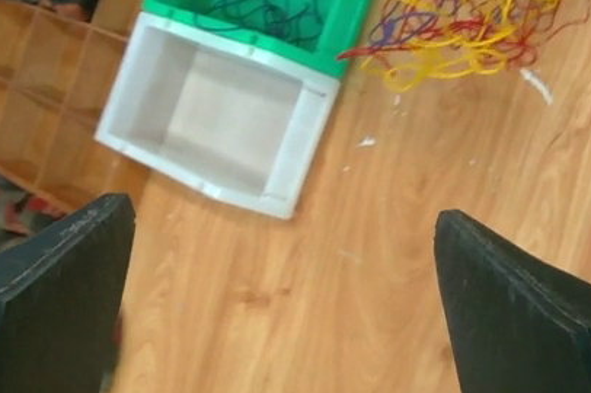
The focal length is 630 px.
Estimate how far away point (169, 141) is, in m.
0.610
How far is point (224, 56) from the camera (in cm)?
59.5
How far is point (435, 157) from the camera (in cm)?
49.1
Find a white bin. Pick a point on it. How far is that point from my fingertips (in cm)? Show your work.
Where the fingertips would meet: at (281, 213), depth ≈ 14.9 cm
White bin: at (216, 114), depth ≈ 59.1 cm
Ahead = object depth - fingertip depth = 59.1 - 14.9 = 44.2 cm
Right of the fingertips ≈ -6.4 cm
Down from the fingertips ≈ -3.8 cm
Total distance = √(ahead² + right² + down²) = √(44.2² + (-6.4)² + (-3.8)²) = 44.8 cm
